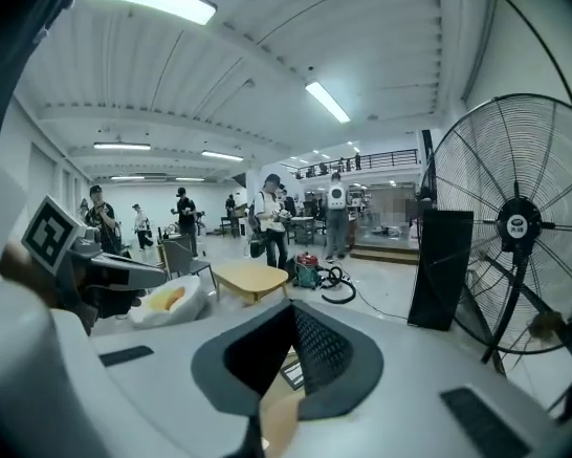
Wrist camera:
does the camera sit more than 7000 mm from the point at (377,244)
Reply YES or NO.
NO
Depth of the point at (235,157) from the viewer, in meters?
~4.083 m
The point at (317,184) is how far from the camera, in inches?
~219.5 in
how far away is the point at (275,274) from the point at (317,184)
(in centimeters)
~467.8 cm
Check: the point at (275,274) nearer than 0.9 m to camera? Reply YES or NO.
NO
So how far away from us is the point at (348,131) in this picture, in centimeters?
~324.9 cm
